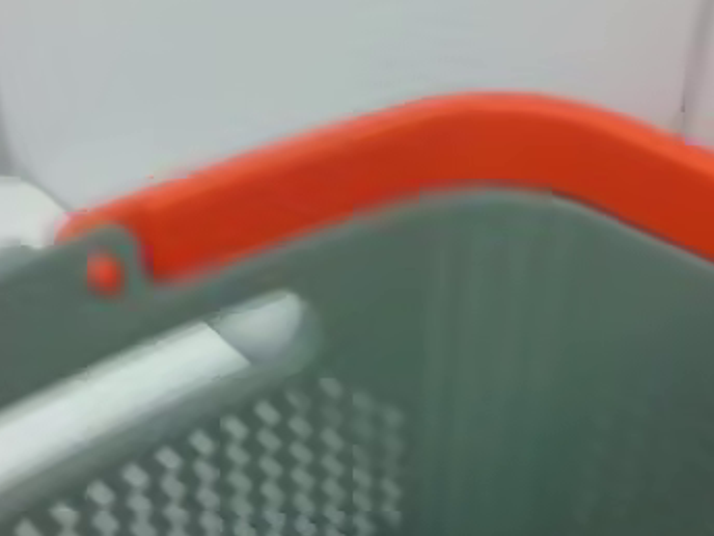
Input: How far away does the spot at pixel (19,86) sit from the point where this was shot? Measure in centimeters. Leave out the unit.
Output: 63.2
Input: Give the 3D distance separating the spot at pixel (482,206) and the spot at pixel (465,144). Measure in centimeters. Leave out the unit.
Output: 1.7
Input: From the camera, how far is the spot at pixel (270,522)? Measure in centimeters. Leave out the unit.
Output: 36.1
Input: So how far away from us is the spot at pixel (216,17) in this picture? Measure in centimeters. Leave out the unit.
Output: 47.8
